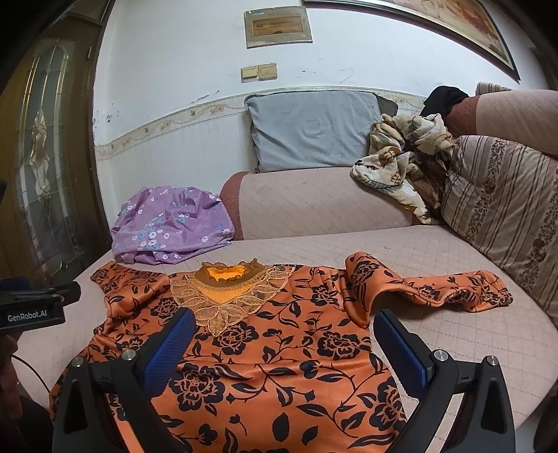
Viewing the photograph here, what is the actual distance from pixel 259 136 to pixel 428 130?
0.66 metres

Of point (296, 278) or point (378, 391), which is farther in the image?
point (296, 278)

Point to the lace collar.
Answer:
[227, 300]

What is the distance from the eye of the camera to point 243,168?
0.93m

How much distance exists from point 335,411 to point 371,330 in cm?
14.1

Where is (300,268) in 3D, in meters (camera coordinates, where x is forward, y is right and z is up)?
(0.459, 0.039, -0.052)

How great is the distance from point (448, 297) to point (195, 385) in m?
0.36

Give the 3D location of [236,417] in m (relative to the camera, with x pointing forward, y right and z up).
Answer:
(0.169, -0.048, -0.184)

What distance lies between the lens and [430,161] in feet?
2.09

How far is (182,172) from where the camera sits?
3.020ft

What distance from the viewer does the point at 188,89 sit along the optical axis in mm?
775

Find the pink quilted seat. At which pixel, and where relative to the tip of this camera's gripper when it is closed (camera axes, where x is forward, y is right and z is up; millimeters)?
[436,251], offset (365, 436, 15)

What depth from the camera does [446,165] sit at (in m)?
0.61

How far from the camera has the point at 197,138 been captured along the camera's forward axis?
870 mm

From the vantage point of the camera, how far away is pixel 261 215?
71.4 centimetres

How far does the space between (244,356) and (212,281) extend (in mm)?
218

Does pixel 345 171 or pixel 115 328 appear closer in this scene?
pixel 115 328

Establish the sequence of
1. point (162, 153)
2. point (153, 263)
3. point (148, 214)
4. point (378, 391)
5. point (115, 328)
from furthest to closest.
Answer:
point (162, 153) → point (148, 214) → point (153, 263) → point (115, 328) → point (378, 391)

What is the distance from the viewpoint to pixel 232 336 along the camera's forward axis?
0.956 feet
